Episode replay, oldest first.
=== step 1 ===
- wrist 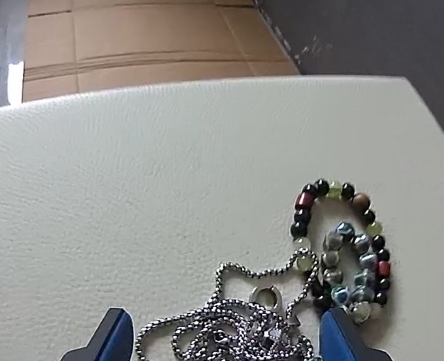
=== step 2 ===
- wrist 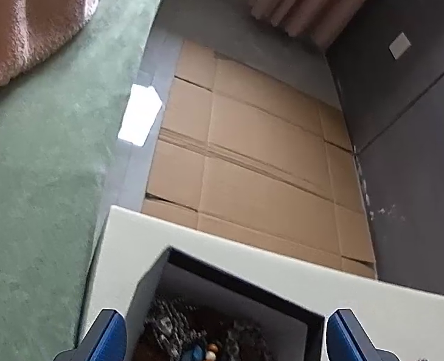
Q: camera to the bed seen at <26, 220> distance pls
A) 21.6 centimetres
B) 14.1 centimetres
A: A)
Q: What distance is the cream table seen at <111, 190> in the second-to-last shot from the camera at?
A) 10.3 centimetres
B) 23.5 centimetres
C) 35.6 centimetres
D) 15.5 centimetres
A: D)
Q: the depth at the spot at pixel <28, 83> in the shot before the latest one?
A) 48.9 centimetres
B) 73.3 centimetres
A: B)
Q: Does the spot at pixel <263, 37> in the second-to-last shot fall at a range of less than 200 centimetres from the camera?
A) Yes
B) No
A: A)
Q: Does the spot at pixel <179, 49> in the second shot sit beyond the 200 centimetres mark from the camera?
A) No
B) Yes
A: A)
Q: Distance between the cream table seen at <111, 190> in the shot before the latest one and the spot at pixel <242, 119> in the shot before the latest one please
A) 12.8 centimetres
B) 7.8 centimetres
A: B)
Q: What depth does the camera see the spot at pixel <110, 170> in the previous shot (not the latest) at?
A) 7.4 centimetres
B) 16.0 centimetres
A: B)
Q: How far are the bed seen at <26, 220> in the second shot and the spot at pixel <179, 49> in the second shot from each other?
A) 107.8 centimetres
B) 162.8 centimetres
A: A)
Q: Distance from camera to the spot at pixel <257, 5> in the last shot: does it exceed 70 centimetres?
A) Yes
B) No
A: A)
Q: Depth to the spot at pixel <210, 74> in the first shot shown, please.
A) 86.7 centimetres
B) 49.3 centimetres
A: A)
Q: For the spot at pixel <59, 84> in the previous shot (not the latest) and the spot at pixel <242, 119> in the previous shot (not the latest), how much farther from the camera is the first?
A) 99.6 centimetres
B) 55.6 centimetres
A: B)
